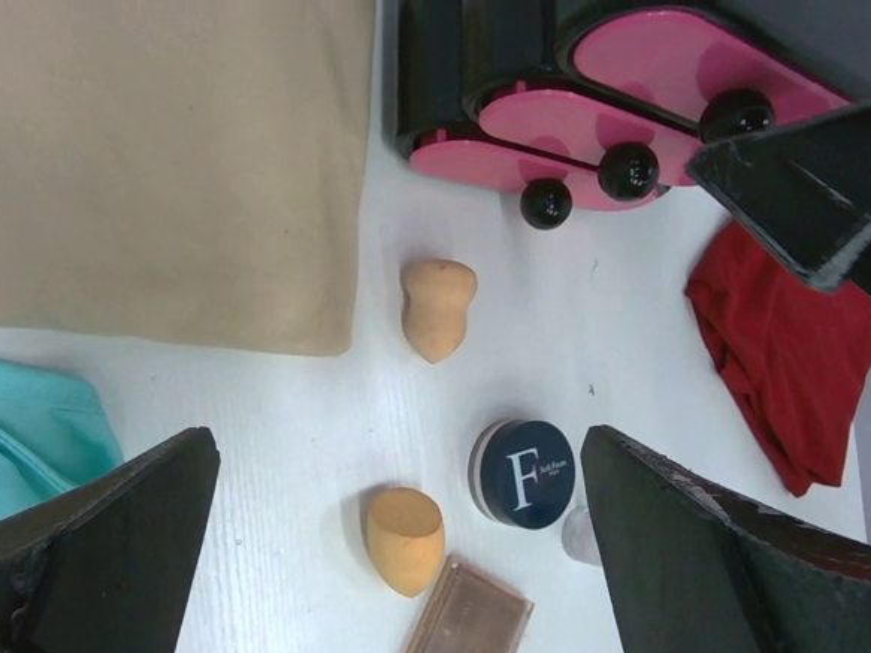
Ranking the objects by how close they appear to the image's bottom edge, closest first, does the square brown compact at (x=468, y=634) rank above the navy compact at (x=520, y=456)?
yes
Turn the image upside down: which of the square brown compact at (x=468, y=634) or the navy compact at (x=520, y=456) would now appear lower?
the navy compact
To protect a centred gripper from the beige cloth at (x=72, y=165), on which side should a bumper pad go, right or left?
left
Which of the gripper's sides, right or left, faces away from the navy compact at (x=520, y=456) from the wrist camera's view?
left
